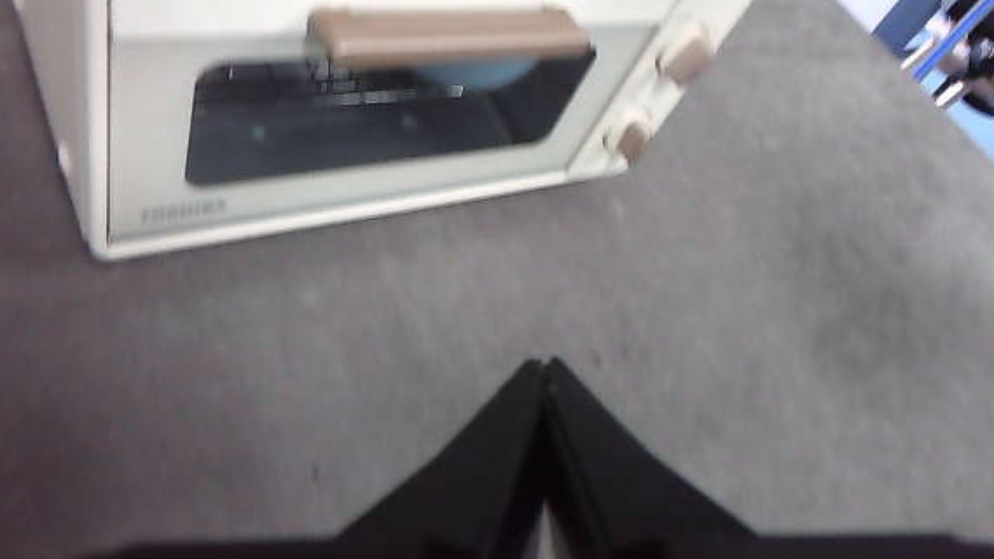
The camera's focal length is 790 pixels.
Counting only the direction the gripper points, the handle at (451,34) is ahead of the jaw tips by 26.0 cm.
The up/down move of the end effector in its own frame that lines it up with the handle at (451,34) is 2.6 cm up.
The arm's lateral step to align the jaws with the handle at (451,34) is 4.2 cm left.
